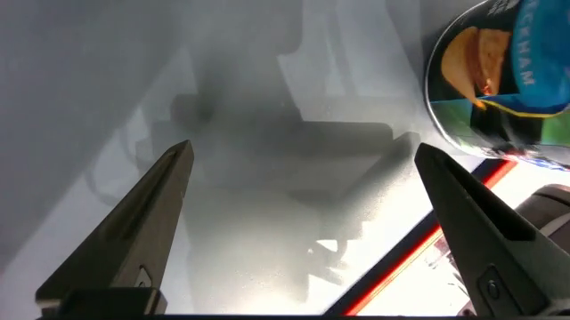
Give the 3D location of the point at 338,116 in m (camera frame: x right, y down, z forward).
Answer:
(0.024, -0.022, 0.130)

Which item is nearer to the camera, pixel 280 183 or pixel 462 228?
pixel 462 228

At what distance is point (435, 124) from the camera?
0.441 ft

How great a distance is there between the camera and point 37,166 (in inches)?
5.45

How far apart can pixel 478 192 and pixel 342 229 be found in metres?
0.064

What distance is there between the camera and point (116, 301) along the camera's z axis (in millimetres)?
62

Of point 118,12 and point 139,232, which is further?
point 118,12

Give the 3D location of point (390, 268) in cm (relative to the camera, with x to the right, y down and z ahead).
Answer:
(5.1, 5.0, 14.2)

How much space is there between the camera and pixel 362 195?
0.140 metres

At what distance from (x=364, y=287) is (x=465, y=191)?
75 millimetres

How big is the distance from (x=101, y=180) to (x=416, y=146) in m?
0.150

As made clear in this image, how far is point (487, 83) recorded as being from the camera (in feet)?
0.318

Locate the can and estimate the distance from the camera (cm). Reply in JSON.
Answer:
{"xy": [503, 81], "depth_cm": 9.1}

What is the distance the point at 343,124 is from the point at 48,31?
0.137 metres

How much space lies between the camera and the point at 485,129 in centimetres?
10.7

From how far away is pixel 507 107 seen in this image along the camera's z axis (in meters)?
0.092

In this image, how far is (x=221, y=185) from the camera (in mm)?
136
